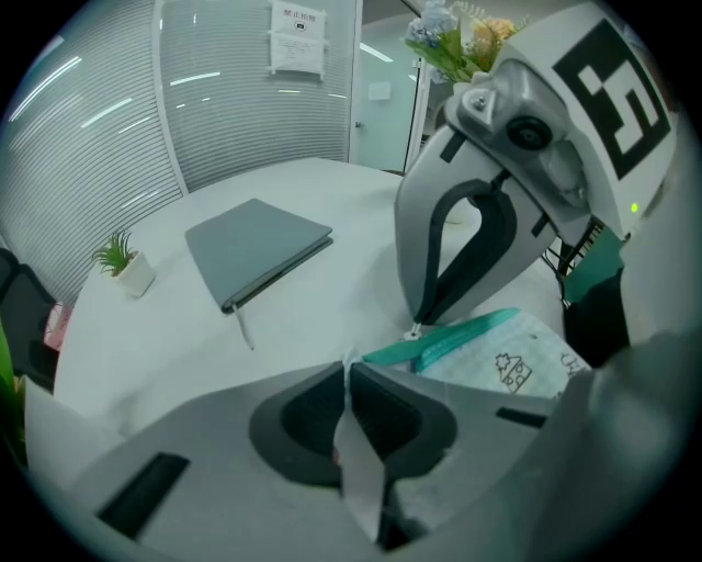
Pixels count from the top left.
Query: I'd like to know how much farther point (259, 315) is than the teal zipper at pixel (462, 336) from where the camera is.
[A] 28 mm
[B] 48 mm
Result: A
Query: Which of these two is further from the camera: point (238, 281), point (376, 378)?
[A] point (238, 281)
[B] point (376, 378)
Result: A
Query: For this image, is point (230, 299) less than 70 mm away from the camera?
[A] No
[B] Yes
Result: A
